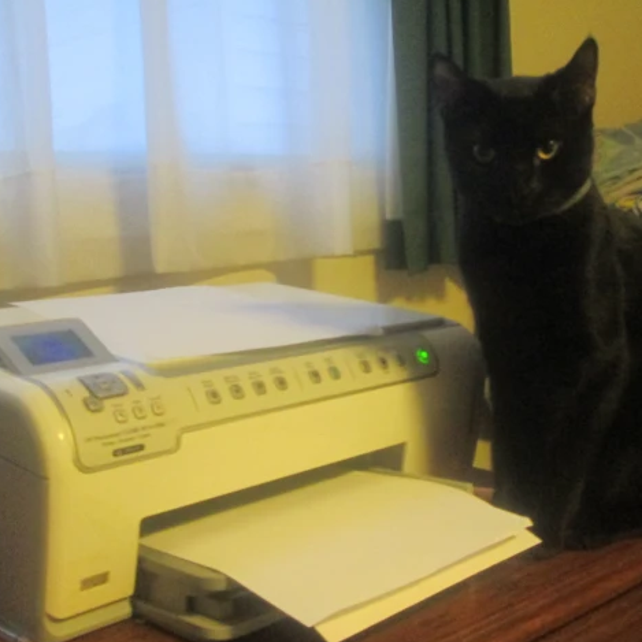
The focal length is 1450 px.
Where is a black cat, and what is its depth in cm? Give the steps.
Location: (572, 314)
Edges: (507, 80), (634, 531)
Span in pixels = sqrt((634 - 507)^2 + (531 - 80)^2) = 469 px
True span: about 39.2 cm
Depth = focal length * true span / span in pixels = 1450 * 39.2 / 469 = 121.2 cm
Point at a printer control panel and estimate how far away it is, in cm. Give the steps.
Location: (216, 396)
Edges: (69, 420), (435, 355)
Span in pixels = sqrt((435 - 69)^2 + (420 - 355)^2) = 372 px
True span: about 26.6 cm
Depth = focal length * true span / span in pixels = 1450 * 26.6 / 372 = 103.7 cm
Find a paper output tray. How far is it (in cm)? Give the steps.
Location: (196, 600)
Edges: (137, 578), (271, 623)
Span in pixels = sqrt((271 - 137)^2 + (623 - 578)^2) = 141 px
True span: about 9.8 cm
Depth = focal length * true span / span in pixels = 1450 * 9.8 / 141 = 100.8 cm
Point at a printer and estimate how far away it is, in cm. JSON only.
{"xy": [136, 431], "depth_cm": 99.7}
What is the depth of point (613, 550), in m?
1.173
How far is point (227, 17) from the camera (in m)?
1.537
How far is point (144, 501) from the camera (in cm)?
100.6
